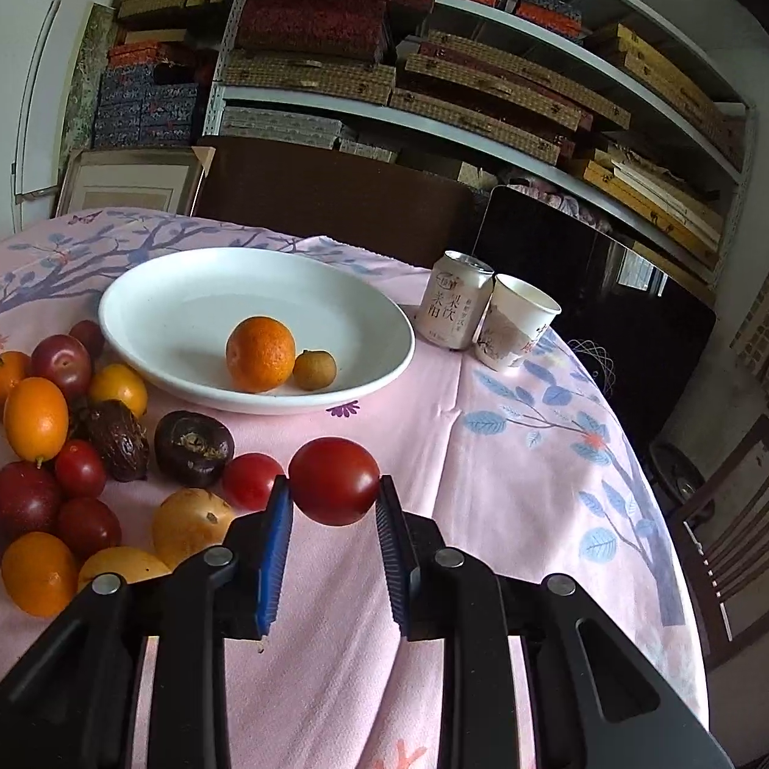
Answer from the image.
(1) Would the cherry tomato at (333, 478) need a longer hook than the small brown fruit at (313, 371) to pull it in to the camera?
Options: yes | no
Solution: no
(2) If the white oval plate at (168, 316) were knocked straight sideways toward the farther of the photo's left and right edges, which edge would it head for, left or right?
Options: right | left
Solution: right
